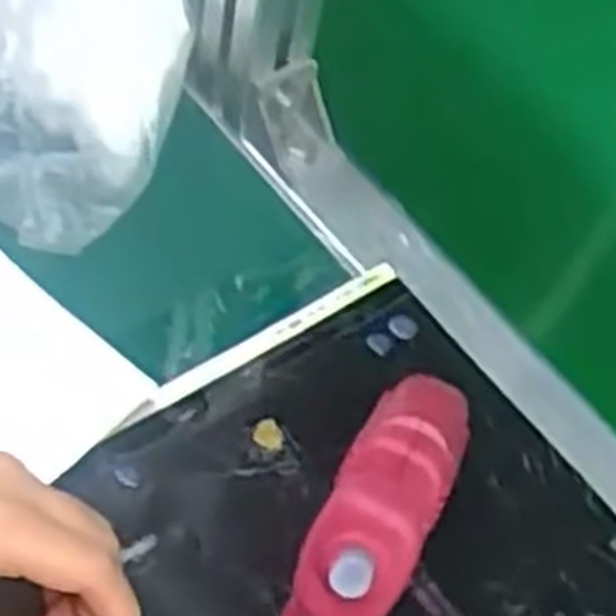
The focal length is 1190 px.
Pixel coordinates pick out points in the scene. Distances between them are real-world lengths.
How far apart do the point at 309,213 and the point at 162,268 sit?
0.249 feet

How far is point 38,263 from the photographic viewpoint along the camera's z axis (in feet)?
1.704

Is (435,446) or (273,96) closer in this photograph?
(435,446)

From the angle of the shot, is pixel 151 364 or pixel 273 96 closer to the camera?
pixel 151 364

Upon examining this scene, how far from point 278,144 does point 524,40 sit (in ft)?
1.517

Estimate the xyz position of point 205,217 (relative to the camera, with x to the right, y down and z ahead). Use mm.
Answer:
(-48, -43, 563)

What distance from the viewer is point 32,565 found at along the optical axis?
14.86 inches

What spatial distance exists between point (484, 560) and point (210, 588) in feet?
0.357

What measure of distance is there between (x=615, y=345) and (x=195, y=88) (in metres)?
0.516

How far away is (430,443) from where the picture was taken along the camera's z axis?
38.9 centimetres

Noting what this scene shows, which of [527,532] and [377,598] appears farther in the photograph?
[527,532]

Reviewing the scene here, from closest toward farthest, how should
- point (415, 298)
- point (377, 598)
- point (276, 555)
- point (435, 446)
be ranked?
point (377, 598), point (435, 446), point (276, 555), point (415, 298)

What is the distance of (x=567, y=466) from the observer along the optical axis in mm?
507

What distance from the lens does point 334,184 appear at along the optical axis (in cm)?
58.8

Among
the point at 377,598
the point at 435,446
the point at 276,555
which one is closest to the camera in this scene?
the point at 377,598

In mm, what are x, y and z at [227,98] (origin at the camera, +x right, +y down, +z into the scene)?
(-41, -104, 597)

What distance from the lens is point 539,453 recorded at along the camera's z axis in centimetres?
50.7

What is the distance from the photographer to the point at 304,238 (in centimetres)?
55.5

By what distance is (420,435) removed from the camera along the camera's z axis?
390 millimetres

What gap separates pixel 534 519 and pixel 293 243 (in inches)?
6.50

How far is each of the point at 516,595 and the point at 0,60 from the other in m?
0.314

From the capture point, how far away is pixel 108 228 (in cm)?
53.8

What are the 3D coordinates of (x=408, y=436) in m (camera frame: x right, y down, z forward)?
(0.032, 0.042, 0.388)
